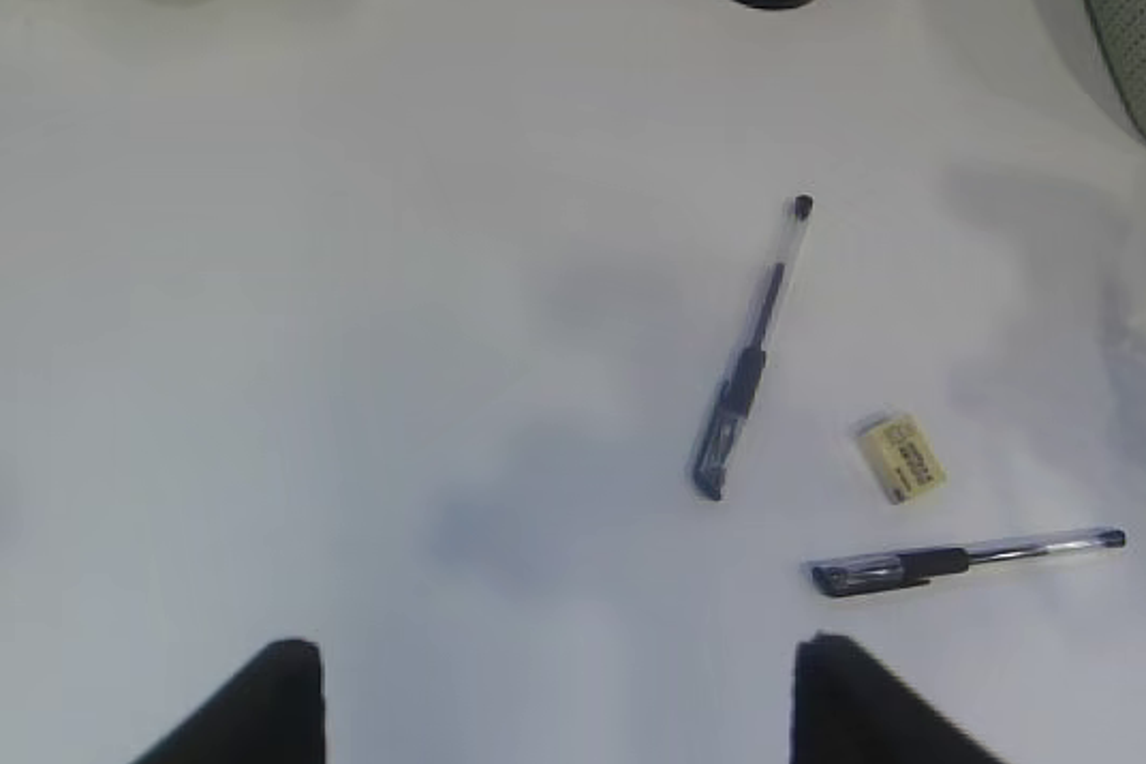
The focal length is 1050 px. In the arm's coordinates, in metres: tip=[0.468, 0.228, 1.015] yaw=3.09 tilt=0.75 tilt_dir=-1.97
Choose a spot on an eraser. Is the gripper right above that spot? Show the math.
Eraser: at (894, 448)
Where the gripper would land: (326, 761)
Error right in the image ≈ 0.218 m
Error up in the image ≈ 0.123 m
Image right, in the arm's axes = (cos(yaw), sin(yaw)) = (cos(3.09), sin(3.09)) = (-0.999, 0.052)
Image up, in the arm's axes = (-sin(yaw), cos(yaw)) = (-0.052, -0.999)
Move = error right × image right + error up × image up = 0.218 × (-0.999, 0.052) + 0.123 × (-0.052, -0.999) = (-0.224, -0.112) m
Goal = tip + move = (0.468, 0.228) + (-0.224, -0.112) = (0.244, 0.116) m
Distance to move = √((-0.224)² + (-0.112)²) = 0.250 m
Lined up (within 0.02 m)? 0.250 ≥ 0.02, so no
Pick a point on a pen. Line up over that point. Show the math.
Pen: at (879, 572)
Where the gripper would land: (326, 761)
Error right in the image ≈ 0.208 m
Error up in the image ≈ 0.073 m
Image right, in the arm's axes = (cos(yaw), sin(yaw)) = (cos(3.09), sin(3.09)) = (-0.999, 0.052)
Image up, in the arm's axes = (-sin(yaw), cos(yaw)) = (-0.052, -0.999)
Move = error right × image right + error up × image up = 0.208 × (-0.999, 0.052) + 0.073 × (-0.052, -0.999) = (-0.212, -0.062) m
Goal = tip + move = (0.468, 0.228) + (-0.212, -0.062) = (0.256, 0.166) m
Distance to move = √((-0.212)² + (-0.062)²) = 0.221 m
Lined up already (within 0.02 m)? 0.221 ≥ 0.02, so no
